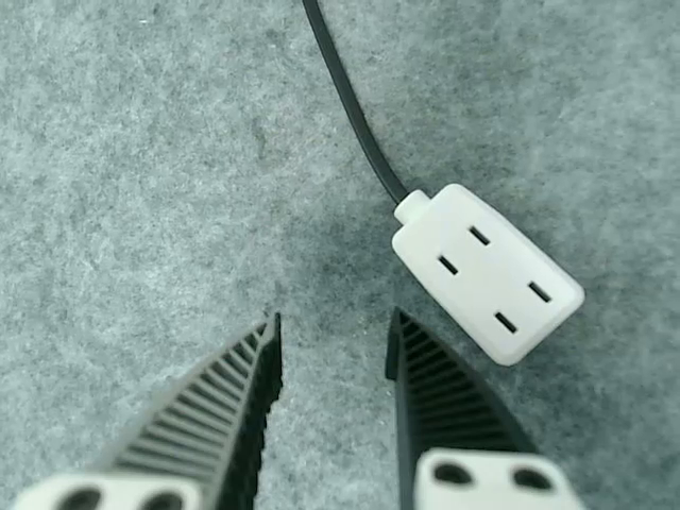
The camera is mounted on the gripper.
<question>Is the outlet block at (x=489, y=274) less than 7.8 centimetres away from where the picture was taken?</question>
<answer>No.</answer>
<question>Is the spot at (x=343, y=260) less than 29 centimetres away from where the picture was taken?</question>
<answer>Yes.</answer>
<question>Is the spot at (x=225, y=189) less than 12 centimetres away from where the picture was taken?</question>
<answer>No.</answer>
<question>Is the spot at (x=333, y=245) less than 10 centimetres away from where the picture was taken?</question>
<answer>No.</answer>
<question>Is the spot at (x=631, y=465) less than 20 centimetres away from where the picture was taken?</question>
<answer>Yes.</answer>
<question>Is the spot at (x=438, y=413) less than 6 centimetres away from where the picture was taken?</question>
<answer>No.</answer>
